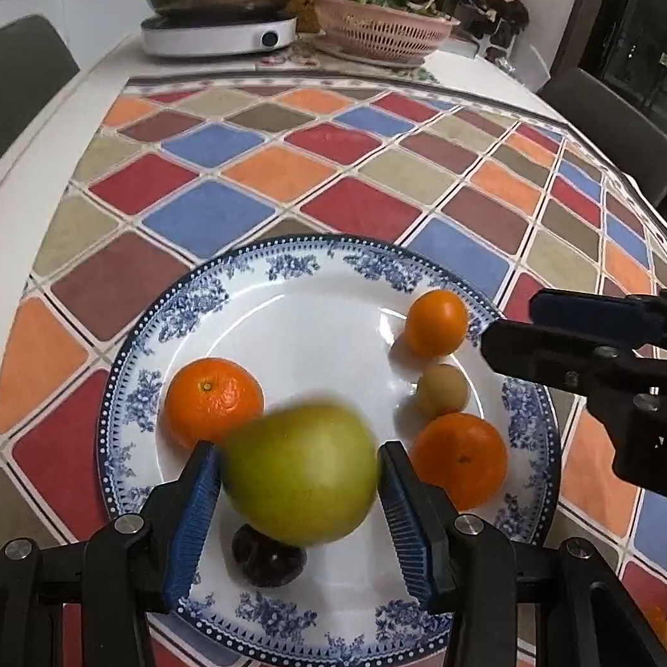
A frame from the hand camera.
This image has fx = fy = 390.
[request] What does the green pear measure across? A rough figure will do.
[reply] Maybe 4 cm.
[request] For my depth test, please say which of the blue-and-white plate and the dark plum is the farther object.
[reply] My answer is the blue-and-white plate.
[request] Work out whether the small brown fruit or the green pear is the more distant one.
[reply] The small brown fruit is more distant.
